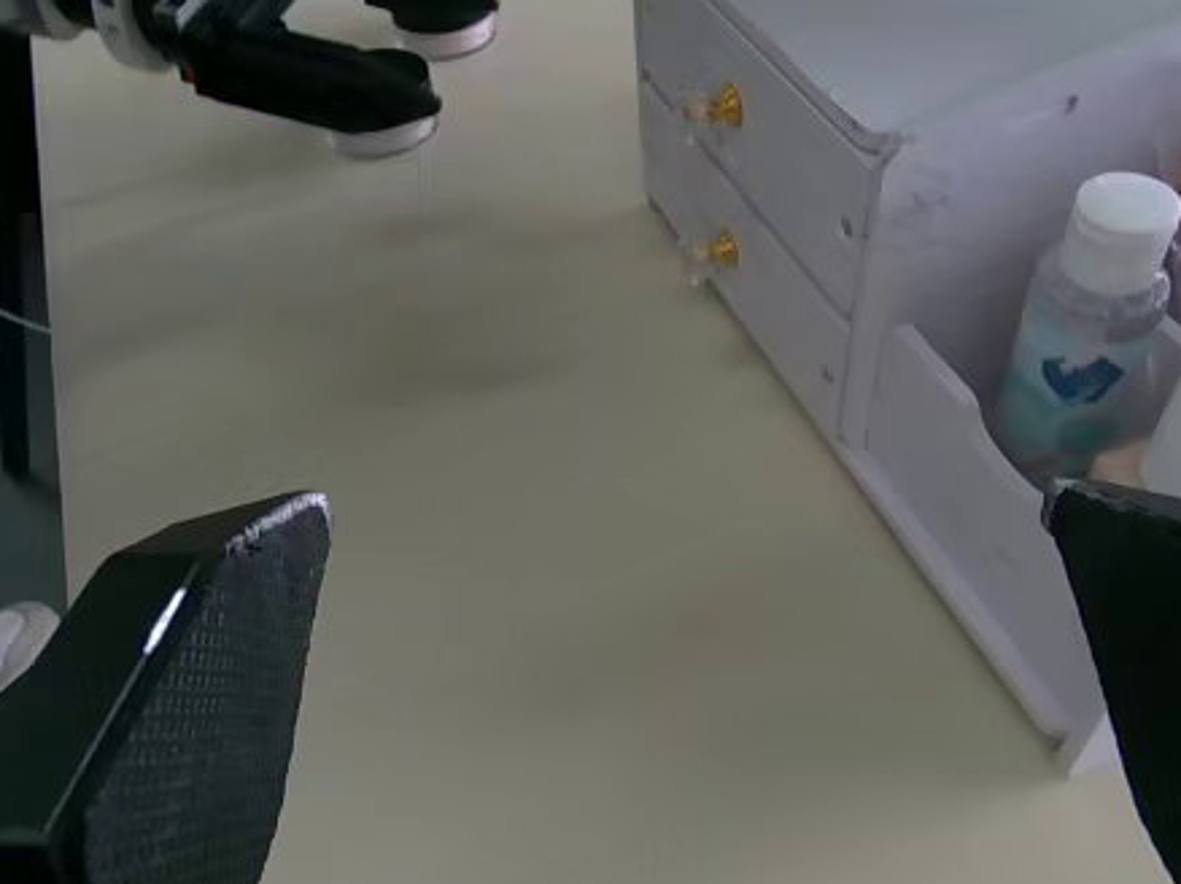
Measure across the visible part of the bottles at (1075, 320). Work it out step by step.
True size ~ 3.3 cm
Endpoints: (1026, 306), (1161, 345)
Size in pixels = sqrt((1161 - 1026)**2 + (345 - 306)**2) = 141 px
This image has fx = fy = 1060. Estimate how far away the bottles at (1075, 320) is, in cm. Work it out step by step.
Distance from the camera = focal length * true size / size in pixels = 1060 * 3.3 / 141 = 24.8 cm
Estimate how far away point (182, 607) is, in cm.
7.1
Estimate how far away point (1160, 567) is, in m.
0.083
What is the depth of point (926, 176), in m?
0.275
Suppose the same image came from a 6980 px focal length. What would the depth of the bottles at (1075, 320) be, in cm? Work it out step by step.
Distance from the camera = focal length * true size / size in pixels = 6980 * 3.3 / 141 = 163.4 cm
